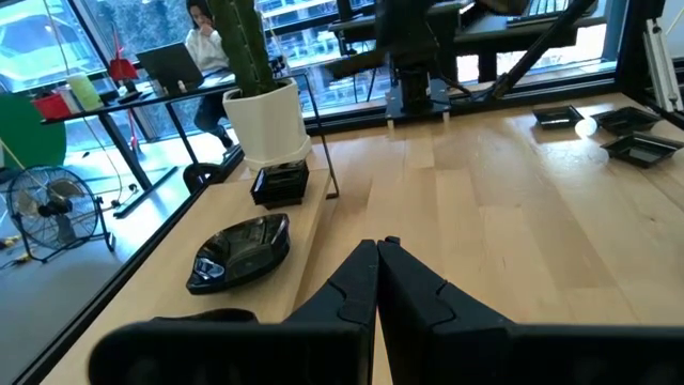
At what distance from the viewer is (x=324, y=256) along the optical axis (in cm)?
41.5

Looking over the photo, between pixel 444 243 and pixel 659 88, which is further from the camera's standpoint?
pixel 659 88

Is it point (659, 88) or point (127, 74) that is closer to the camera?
point (659, 88)

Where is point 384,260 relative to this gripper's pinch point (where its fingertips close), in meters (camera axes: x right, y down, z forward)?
(0.000, -0.002, -0.020)

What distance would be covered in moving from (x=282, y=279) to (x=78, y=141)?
413.1 centimetres

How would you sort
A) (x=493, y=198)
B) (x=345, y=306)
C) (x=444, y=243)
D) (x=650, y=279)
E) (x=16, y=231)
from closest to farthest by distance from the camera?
(x=345, y=306), (x=650, y=279), (x=444, y=243), (x=493, y=198), (x=16, y=231)

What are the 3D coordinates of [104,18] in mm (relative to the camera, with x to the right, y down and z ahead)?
(-2291, -1684, 3253)

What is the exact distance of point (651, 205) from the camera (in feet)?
1.208

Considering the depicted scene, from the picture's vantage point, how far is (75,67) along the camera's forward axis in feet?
11.135

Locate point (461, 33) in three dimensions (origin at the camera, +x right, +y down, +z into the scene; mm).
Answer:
(346, -484, 1027)

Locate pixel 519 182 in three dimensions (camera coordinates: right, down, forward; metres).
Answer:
(0.232, -0.018, 0.459)

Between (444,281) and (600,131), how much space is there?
0.592 m

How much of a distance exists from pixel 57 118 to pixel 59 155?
142.6 centimetres

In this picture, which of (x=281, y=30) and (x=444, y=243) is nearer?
(x=444, y=243)

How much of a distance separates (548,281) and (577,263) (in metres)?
0.039

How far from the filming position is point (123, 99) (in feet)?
7.098

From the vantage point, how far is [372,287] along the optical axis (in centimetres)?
7.3

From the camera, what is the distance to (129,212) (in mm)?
2656

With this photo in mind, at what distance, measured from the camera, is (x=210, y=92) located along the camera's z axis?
192.4cm

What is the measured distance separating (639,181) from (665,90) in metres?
0.233

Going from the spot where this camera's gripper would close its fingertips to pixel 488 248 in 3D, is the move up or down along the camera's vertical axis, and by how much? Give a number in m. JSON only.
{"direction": "down", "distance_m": 0.037}

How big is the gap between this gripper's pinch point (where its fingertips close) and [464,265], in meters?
0.275

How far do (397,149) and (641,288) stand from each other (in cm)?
40.2

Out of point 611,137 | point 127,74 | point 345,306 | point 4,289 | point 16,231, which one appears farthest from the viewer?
point 127,74

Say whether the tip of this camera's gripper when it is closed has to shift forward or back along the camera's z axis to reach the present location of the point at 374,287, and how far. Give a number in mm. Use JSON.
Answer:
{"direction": "back", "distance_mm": 36}

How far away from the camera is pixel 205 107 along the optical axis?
2.490 m

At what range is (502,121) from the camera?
24.78 inches
